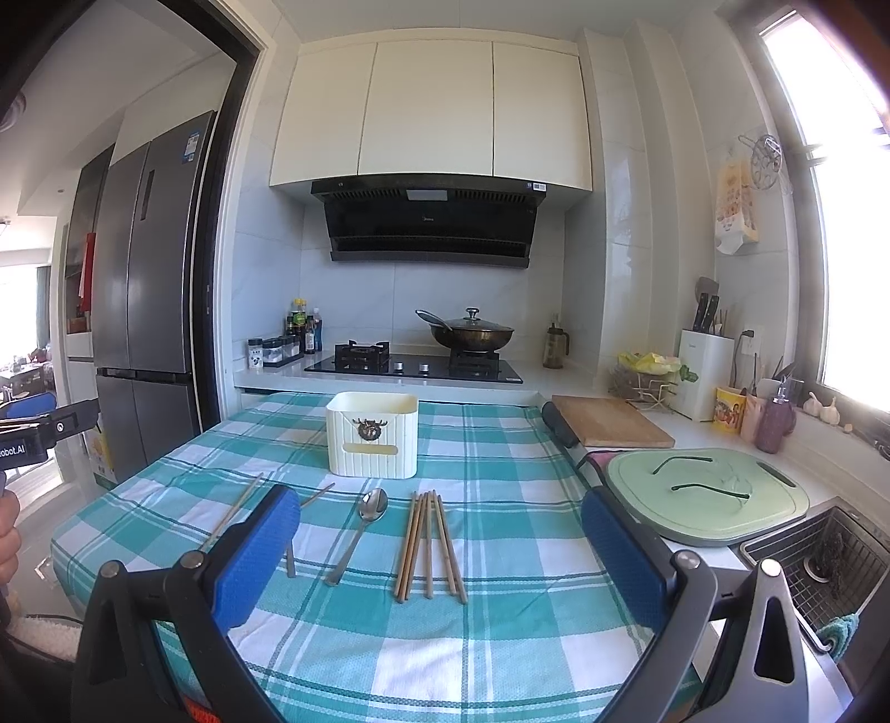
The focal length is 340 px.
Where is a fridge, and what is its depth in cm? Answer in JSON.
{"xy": [156, 312], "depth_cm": 95.5}
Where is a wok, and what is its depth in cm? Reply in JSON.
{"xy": [461, 335], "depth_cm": 116.3}
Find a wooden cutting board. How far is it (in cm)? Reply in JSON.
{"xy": [601, 422], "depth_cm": 68.3}
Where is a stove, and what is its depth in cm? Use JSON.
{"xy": [372, 360], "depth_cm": 126.8}
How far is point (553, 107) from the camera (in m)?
0.955
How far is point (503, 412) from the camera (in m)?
0.963
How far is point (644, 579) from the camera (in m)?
0.068
